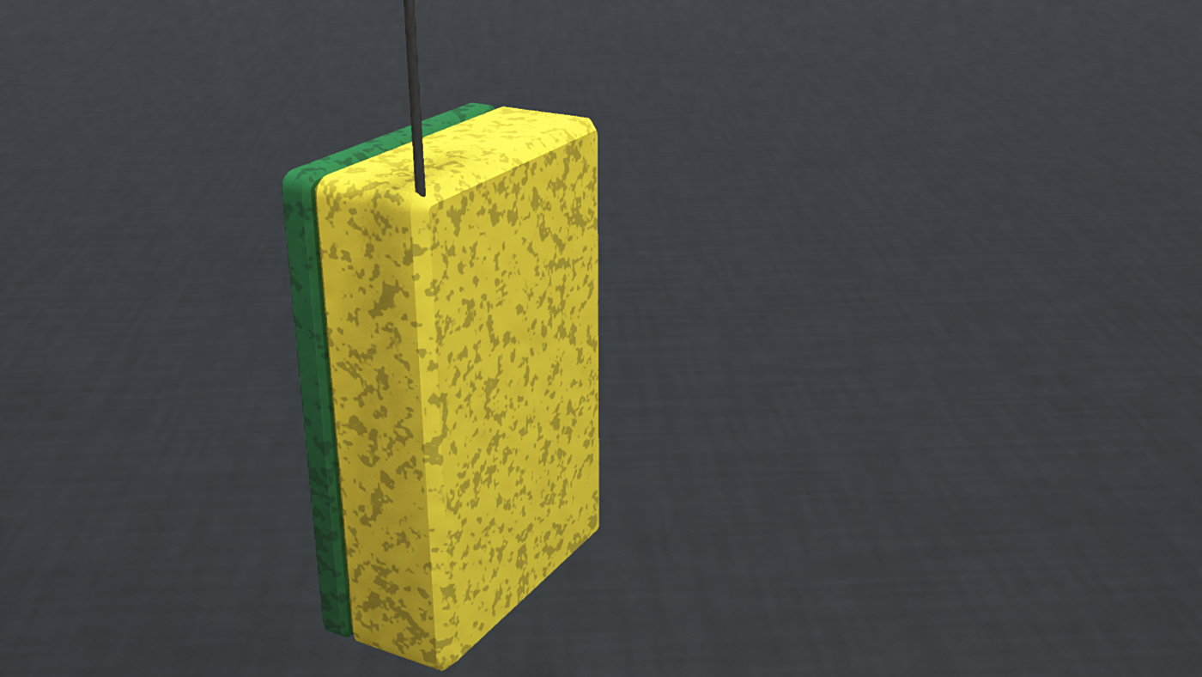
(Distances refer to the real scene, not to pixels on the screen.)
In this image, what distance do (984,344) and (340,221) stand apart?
383mm

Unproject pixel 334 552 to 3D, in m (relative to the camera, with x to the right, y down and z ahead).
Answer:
(-0.047, 0.038, 0.248)

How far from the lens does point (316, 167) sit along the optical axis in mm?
227

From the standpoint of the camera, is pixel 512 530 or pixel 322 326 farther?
pixel 512 530

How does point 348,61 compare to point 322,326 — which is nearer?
point 322,326

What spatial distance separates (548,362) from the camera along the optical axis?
0.256 meters

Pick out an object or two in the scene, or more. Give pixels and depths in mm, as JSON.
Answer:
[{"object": "sponge", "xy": [447, 370], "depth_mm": 227}]

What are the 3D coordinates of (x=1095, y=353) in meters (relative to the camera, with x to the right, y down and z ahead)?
(0.191, 0.006, 0.543)

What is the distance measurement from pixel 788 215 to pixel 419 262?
1.648 feet

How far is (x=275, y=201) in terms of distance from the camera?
0.728 metres

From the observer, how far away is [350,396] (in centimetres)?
23.3

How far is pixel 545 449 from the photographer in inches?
10.31

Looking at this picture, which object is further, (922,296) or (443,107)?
(443,107)

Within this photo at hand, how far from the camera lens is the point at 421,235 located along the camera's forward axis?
215mm

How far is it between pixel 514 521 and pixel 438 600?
0.076 feet

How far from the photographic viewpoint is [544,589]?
39.5 cm

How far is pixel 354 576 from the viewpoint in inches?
9.75

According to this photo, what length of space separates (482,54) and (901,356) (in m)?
0.598
